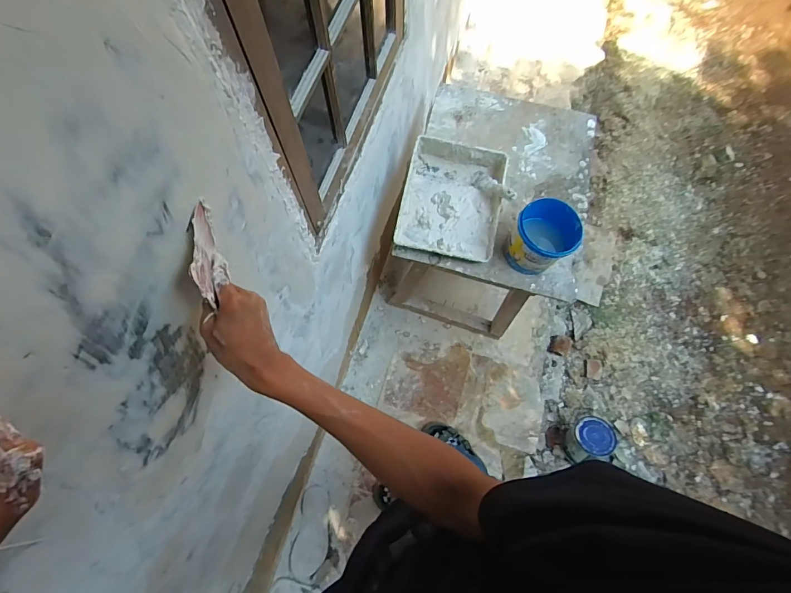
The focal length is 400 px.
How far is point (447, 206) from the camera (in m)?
1.123
